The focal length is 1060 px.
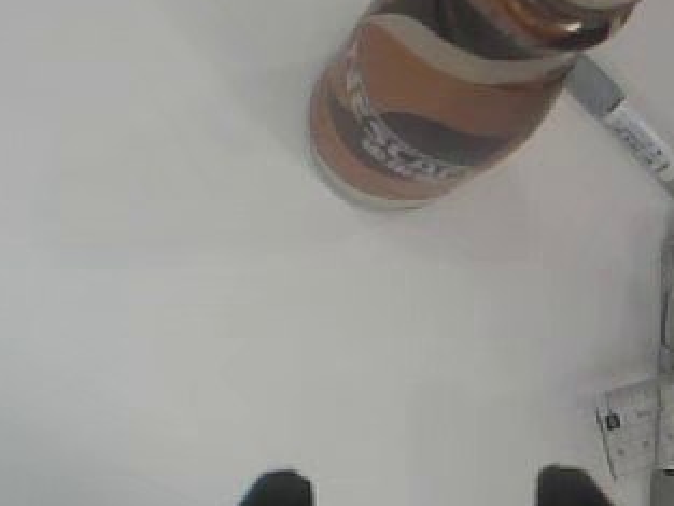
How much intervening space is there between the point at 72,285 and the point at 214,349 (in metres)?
0.047

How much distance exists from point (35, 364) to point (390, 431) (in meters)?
0.112

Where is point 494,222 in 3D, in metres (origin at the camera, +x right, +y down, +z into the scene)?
(0.055, -0.011, 0.367)

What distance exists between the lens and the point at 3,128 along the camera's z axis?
0.329 meters

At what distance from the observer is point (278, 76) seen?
13.98 inches

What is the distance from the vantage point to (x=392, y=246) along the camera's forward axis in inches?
13.99

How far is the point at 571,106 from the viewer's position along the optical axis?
1.257ft

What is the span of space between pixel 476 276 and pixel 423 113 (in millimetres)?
103

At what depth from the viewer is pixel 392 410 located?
345mm

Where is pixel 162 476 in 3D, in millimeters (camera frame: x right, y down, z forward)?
(-52, 67, 322)

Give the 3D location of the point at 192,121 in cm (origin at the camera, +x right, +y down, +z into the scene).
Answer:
(-4.6, -4.2, 34.5)

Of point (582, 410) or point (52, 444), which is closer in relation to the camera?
point (52, 444)

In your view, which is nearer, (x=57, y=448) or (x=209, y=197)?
(x=57, y=448)

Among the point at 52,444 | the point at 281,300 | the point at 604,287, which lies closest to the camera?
the point at 52,444

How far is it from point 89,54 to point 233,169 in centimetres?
5.6

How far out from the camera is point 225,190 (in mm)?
343

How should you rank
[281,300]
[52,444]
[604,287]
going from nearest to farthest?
[52,444]
[281,300]
[604,287]

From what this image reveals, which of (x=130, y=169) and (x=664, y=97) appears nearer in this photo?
(x=130, y=169)

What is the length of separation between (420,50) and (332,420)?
13.2cm

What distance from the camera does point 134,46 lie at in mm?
344

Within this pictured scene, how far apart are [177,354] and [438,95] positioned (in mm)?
122

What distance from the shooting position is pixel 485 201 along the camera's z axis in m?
0.368

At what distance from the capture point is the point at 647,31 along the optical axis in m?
0.398
